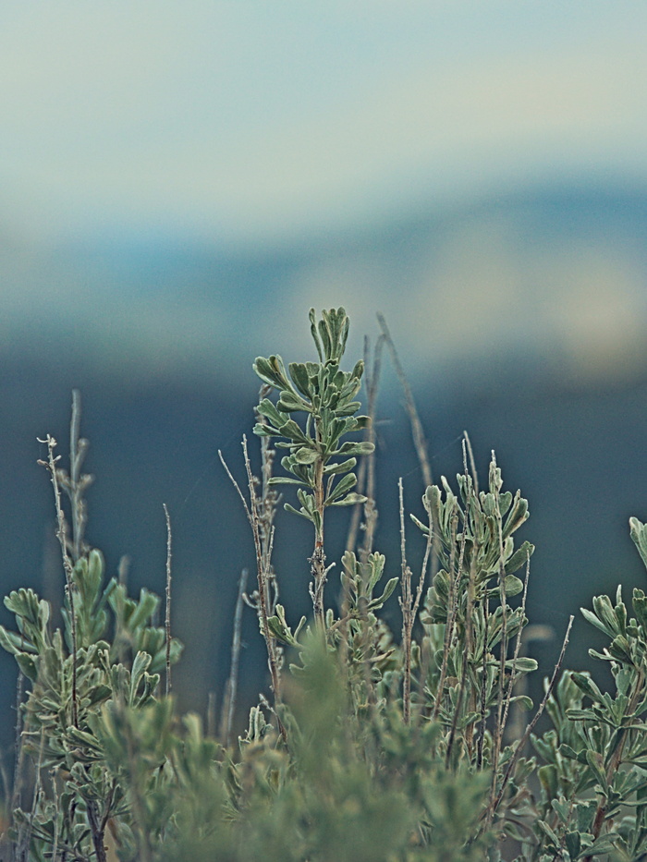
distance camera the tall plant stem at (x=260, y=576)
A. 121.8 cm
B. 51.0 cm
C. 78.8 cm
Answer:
C
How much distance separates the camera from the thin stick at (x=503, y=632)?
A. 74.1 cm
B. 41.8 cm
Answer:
A
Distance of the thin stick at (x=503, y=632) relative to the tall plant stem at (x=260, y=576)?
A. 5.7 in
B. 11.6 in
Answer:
A
